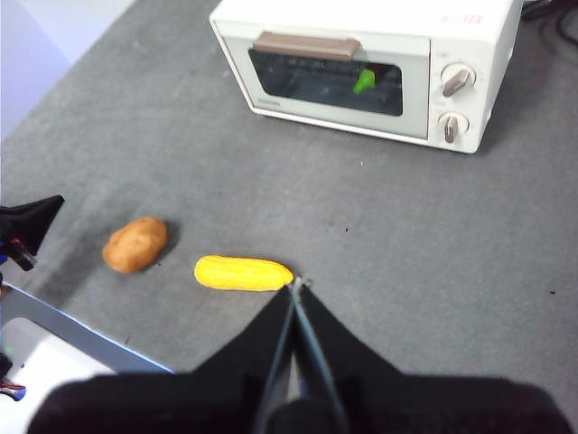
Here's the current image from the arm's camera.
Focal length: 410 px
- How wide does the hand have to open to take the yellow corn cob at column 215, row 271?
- 3.9 centimeters
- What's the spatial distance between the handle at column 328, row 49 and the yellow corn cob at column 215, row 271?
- 30.5 centimeters
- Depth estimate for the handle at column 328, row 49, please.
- 46.9 centimeters
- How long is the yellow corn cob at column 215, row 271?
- 13.2 centimeters
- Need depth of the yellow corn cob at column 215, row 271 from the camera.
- 52.7 centimeters
